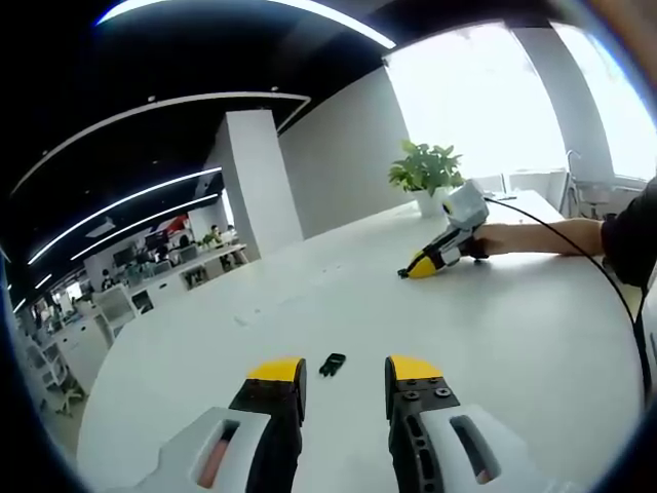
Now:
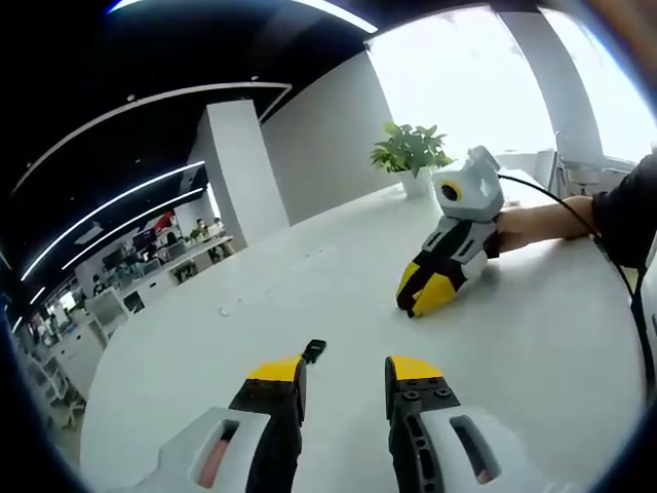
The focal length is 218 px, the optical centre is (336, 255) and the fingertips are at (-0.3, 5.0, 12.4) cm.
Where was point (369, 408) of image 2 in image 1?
[372, 412]
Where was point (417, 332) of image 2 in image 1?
[427, 341]
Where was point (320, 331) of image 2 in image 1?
[339, 344]
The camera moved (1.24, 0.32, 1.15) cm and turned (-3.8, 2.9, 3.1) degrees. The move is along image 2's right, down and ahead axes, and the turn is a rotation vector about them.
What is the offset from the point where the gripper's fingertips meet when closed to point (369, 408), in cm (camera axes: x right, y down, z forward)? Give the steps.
In image 1: (372, 412)
Lens distortion: too large to triangulate
Depth ≈ 13.3 cm
Right of the camera ≈ 2.4 cm
Down from the camera ≈ 11.5 cm
From the fingertips = (right, down, depth) − fingertips = (2.4, 11.5, 13.3) − (-0.3, 5.0, 12.4) = (2.7, 6.5, 0.9) cm
Between the fingers? no
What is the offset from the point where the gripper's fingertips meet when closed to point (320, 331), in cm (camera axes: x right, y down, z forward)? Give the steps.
In image 1: (339, 344)
Lens distortion: too large to triangulate
Depth ≈ 24.2 cm
Right of the camera ≈ -1.8 cm
Down from the camera ≈ 8.8 cm
From the fingertips = (right, down, depth) − fingertips = (-1.8, 8.8, 24.2) − (-0.3, 5.0, 12.4) = (-1.5, 3.8, 11.8) cm
Between the fingers? no
